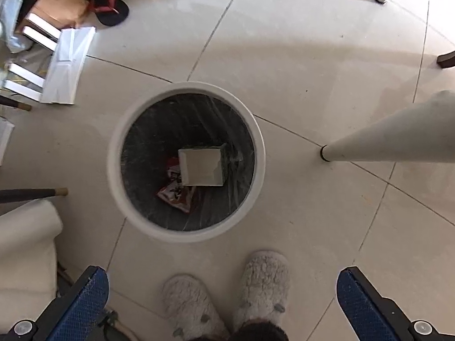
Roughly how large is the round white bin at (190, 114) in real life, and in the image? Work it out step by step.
Real span ≈ 26.8 cm
Edge pixels: (186, 82), (186, 242)
Span in the image = 242 - 82 = 160 px
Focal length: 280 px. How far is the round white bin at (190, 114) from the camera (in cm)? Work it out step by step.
Depth = focal length · real span / span in the image = 280 · 26.8 / 160 = 46.9 cm
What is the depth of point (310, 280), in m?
0.72
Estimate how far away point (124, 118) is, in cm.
45.6
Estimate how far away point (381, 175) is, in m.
0.70
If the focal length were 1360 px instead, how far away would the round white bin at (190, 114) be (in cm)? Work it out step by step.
Depth = focal length · real span / span in the image = 1360 · 26.8 / 160 = 227.8 cm
